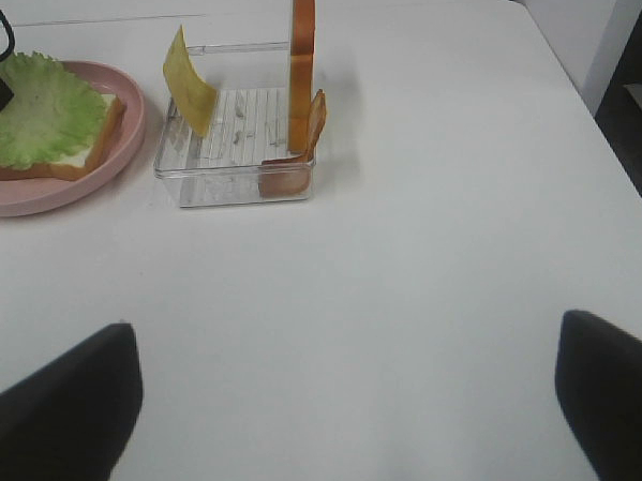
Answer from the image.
On which side, left or right, of the fingers is the bread slice at column 70, row 167?
Answer:
I'm going with left.
Is the bread slice at column 70, row 167 beyond where the jaws end up after a 30 cm advance along their pointing direction?
Answer:
Yes
